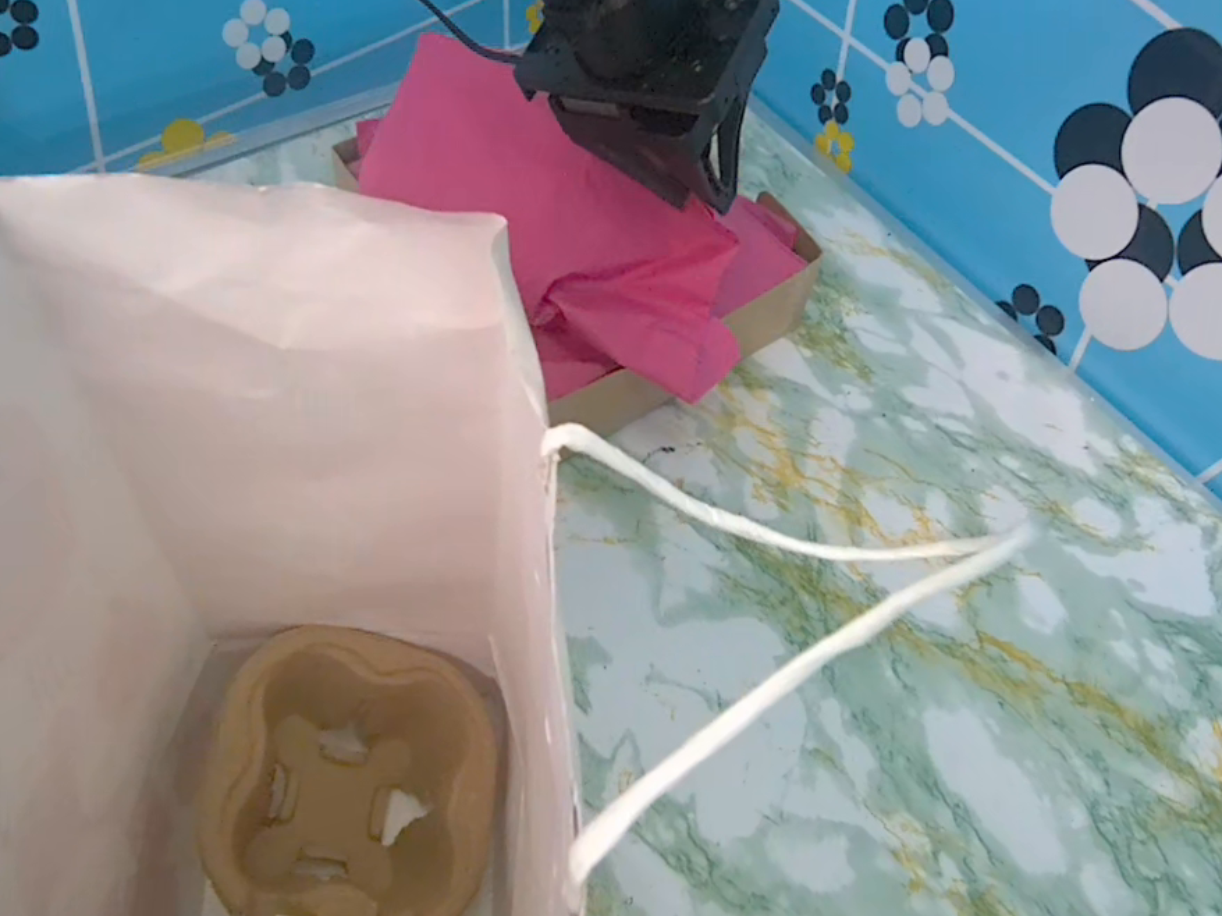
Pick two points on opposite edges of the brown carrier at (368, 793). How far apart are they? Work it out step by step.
True size ≈ 10.9 cm
Edge pixels: (207, 746), (496, 831)
Apparent size = sqrt((496 - 207)^2 + (831 - 746)^2) = 301 px
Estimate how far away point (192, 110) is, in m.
0.64
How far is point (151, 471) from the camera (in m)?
0.27
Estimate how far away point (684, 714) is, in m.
0.44
